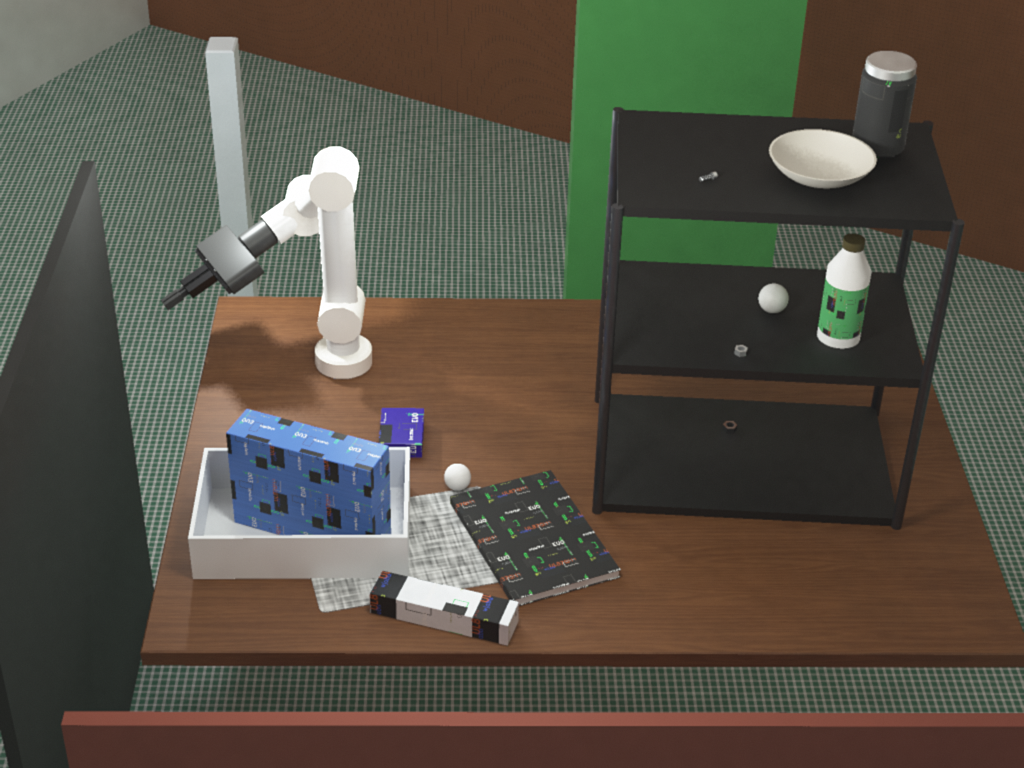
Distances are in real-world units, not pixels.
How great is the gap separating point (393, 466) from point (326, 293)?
34.3cm

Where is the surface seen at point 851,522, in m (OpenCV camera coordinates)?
(0.499, 0.204, 2.507)

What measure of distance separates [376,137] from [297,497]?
2712 mm

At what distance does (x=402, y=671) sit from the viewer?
127.56 inches

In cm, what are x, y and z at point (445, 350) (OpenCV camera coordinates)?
(-11.1, -5.6, 284.6)

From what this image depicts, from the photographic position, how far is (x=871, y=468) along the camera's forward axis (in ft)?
8.505

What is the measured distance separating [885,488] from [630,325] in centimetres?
47.2

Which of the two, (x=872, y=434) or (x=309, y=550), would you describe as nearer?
(x=309, y=550)

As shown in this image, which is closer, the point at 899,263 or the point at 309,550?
the point at 309,550

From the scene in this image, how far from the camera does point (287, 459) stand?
2.361 meters

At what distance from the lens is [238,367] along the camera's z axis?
2.794 metres

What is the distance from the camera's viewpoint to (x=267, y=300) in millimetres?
2956

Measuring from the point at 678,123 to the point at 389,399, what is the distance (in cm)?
66.9

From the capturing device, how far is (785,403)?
2.721 metres

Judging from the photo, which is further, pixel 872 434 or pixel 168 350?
pixel 168 350

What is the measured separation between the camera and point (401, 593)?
7.586 ft

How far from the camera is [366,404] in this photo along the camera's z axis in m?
2.720

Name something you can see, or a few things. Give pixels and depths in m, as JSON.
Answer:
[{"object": "bottle", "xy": [845, 295], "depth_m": 2.355}]
